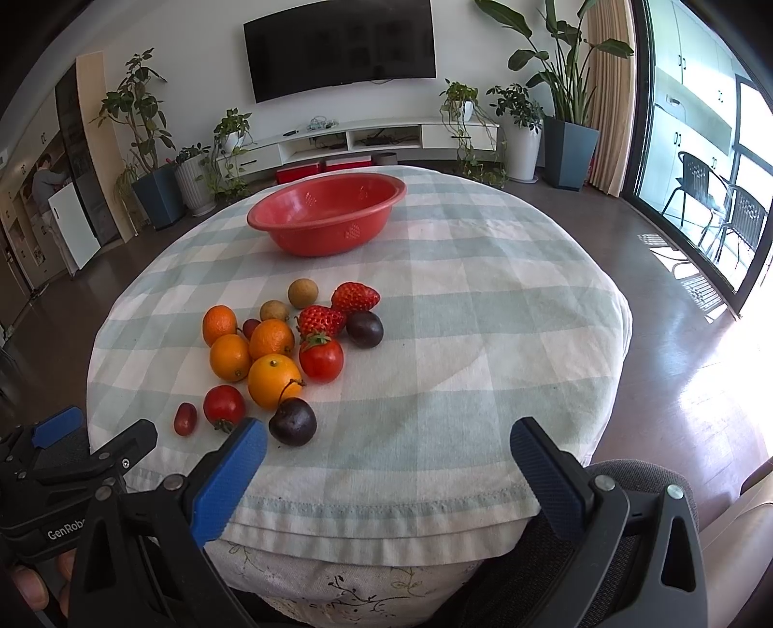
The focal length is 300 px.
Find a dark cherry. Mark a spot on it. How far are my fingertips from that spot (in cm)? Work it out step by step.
Where the fingertips would meet: at (389, 417), depth: about 12.9 cm
Dark cherry: at (293, 421), depth: about 16.4 cm
Forward = object depth - fingertip depth = 16.4 - 12.9 = 3.5 cm
Right of the fingertips: about -5.7 cm
Down from the fingertips: about 1.5 cm
Distance = sqrt(forward^2 + right^2 + down^2) = sqrt(3.5^2 + (-5.7)^2 + 1.5^2) = 6.9 cm
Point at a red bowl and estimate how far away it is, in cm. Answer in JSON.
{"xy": [326, 220], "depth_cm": 26.2}
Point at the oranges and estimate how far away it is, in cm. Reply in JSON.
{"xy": [274, 380], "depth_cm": 17.8}
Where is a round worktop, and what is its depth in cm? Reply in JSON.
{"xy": [483, 300], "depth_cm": 25.9}
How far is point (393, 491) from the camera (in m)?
0.151
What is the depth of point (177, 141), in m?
1.627
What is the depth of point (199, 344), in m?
0.250
